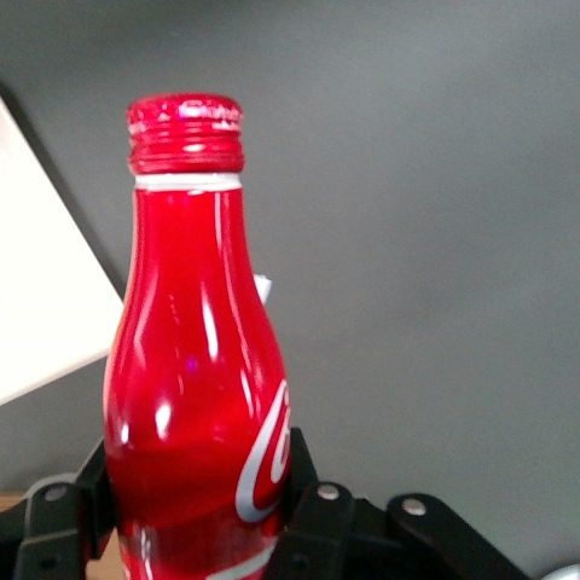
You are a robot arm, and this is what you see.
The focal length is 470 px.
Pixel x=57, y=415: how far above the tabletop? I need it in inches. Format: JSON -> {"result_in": 0.0}
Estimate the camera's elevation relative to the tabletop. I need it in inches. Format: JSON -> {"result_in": 16.1}
